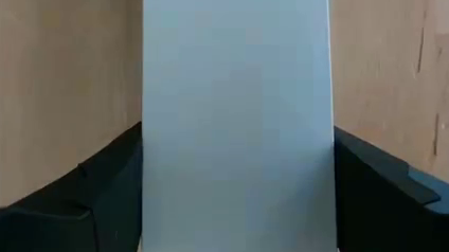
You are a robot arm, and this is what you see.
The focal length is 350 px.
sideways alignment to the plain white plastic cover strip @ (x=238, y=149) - left 0.4 cm
